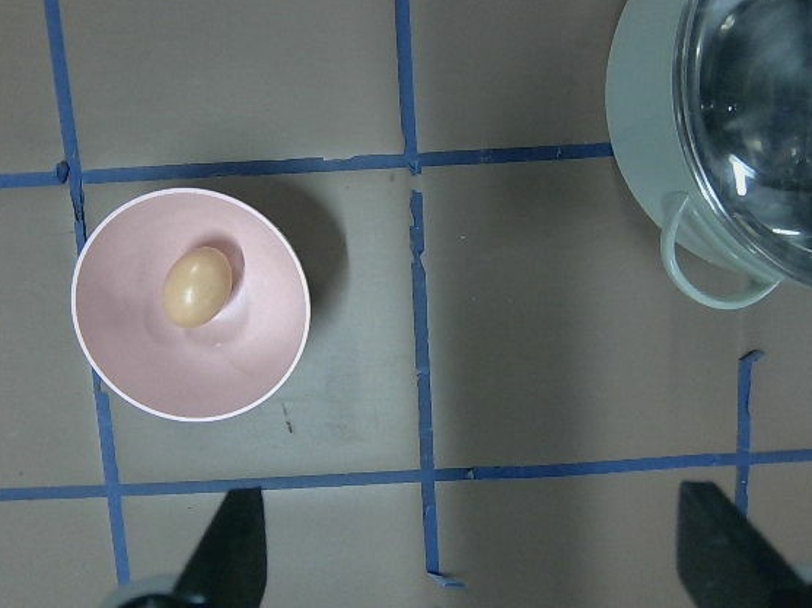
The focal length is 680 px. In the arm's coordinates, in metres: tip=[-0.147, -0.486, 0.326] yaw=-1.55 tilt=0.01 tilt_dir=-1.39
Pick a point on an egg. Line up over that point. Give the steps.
Egg: pixel (197, 286)
Going straight down, the gripper lands at: (428, 289)
Offset right in the picture ≈ -0.154 m
Offset up in the picture ≈ 0.012 m
Picture right, in the arm's axes = (cos(yaw), sin(yaw)) = (cos(-1.55), sin(-1.55)) = (0.021, -1.000)
Picture up, in the arm's axes = (-sin(yaw), cos(yaw)) = (1.000, 0.021)
Move = offset right * picture right + offset up * picture up = -0.154 * (0.021, -1.000) + 0.012 * (1.000, 0.021) = (0.009, 0.154) m
New position = tip + move = (-0.147, -0.486) + (0.009, 0.154) = (-0.138, -0.332) m
Length of the move = sqrt(0.009^2 + 0.154^2) = 0.154 m
Lined up already (within 0.02 m)? 0.154 >= 0.02, so no
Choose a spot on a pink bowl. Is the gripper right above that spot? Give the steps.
Pink bowl: pixel (210, 371)
Going straight down, the gripper lands at: (428, 289)
Offset right in the picture ≈ -0.154 m
Offset up in the picture ≈ -0.051 m
Picture right, in the arm's axes = (cos(yaw), sin(yaw)) = (cos(-1.55), sin(-1.55)) = (0.021, -1.000)
Picture up, in the arm's axes = (-sin(yaw), cos(yaw)) = (1.000, 0.021)
Move = offset right * picture right + offset up * picture up = -0.154 * (0.021, -1.000) + (-0.051) * (1.000, 0.021) = (-0.054, 0.153) m
New position = tip + move = (-0.147, -0.486) + (-0.054, 0.153) = (-0.201, -0.333) m
Length of the move = sqrt((-0.054)^2 + 0.153^2) = 0.162 m
Lined up (within 0.02 m)? 0.162 >= 0.02, so no
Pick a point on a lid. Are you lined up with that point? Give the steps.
Lid: pixel (777, 32)
Going straight down, the gripper lands at: (428, 289)
Offset right in the picture ≈ 0.220 m
Offset up in the picture ≈ 0.164 m
Picture right, in the arm's axes = (cos(yaw), sin(yaw)) = (cos(-1.55), sin(-1.55)) = (0.021, -1.000)
Picture up, in the arm's axes = (-sin(yaw), cos(yaw)) = (1.000, 0.021)
Move = offset right * picture right + offset up * picture up = 0.220 * (0.021, -1.000) + 0.164 * (1.000, 0.021) = (0.169, -0.217) m
New position = tip + move = (-0.147, -0.486) + (0.169, -0.217) = (0.022, -0.703) m
Length of the move = sqrt(0.169^2 + (-0.217)^2) = 0.275 m
Lined up (within 0.02 m)? 0.275 >= 0.02, so no
